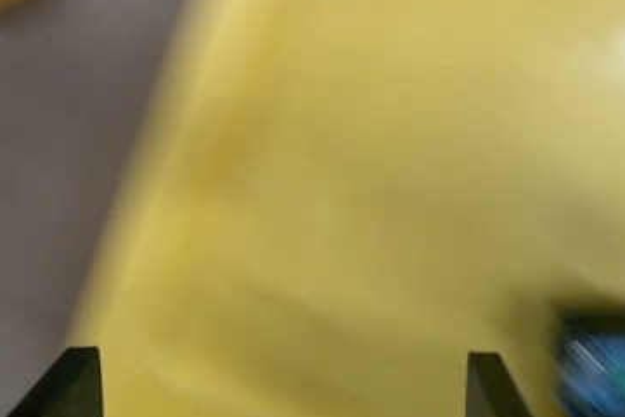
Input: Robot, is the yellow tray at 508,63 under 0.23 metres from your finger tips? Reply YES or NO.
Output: YES
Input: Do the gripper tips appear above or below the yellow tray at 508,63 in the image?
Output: below
